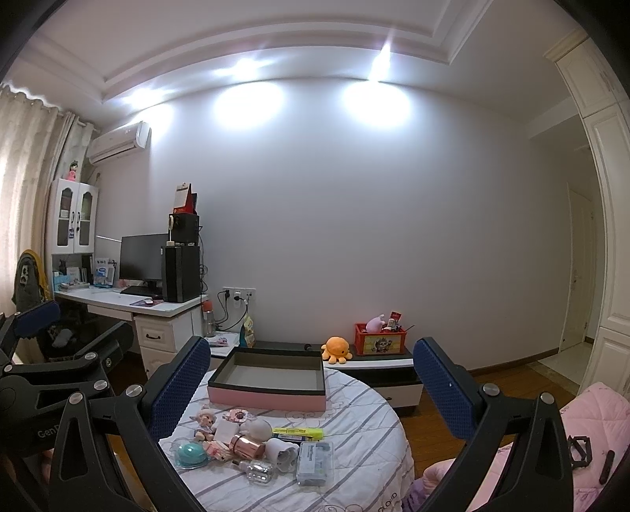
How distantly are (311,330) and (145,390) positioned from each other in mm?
1691

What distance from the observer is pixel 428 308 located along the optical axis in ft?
5.522

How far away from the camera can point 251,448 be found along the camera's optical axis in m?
0.317

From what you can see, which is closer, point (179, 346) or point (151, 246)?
point (179, 346)

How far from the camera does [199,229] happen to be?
169.2cm

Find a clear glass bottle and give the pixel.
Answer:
(258, 471)

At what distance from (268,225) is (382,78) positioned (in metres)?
1.618

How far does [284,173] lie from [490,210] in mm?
1749

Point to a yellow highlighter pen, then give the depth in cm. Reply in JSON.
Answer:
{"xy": [297, 433], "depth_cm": 39.5}

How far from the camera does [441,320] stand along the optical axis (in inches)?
66.38

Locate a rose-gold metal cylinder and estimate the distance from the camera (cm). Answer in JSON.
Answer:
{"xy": [246, 445], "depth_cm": 32.0}

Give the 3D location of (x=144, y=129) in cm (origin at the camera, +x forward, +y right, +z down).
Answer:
(159.6, -154.5, -131.5)

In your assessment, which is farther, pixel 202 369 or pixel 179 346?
pixel 179 346

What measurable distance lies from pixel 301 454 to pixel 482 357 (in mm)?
2148

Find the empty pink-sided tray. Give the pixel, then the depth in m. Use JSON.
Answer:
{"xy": [268, 380], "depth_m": 0.621}

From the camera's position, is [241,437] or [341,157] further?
[341,157]

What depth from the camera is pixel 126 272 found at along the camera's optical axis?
5.143 feet

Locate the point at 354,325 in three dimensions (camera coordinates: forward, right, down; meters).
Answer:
(1.702, 0.319, 0.399)

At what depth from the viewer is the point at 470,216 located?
1632 millimetres

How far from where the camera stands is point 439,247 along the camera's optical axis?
165.4 centimetres

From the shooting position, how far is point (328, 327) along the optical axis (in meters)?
1.707
